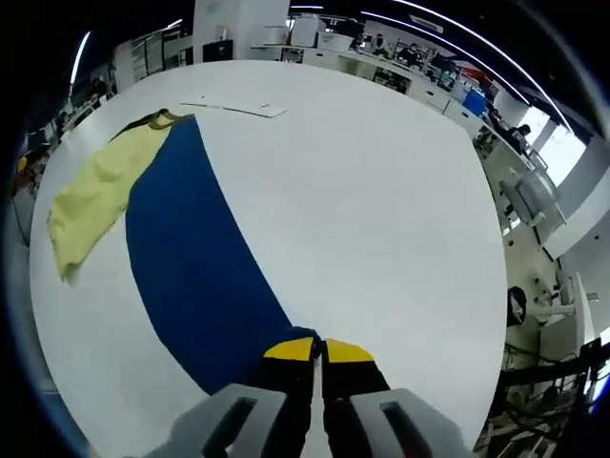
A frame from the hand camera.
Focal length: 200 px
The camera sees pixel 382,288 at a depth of 16.2 cm.
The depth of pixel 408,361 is 13.2 cm.
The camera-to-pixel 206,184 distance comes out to 18.7 cm.
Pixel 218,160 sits 21.4 cm from the camera.
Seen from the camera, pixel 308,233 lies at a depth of 17.8 cm.
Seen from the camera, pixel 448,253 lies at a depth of 19.3 cm.
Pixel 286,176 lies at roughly 21.1 cm from the camera.
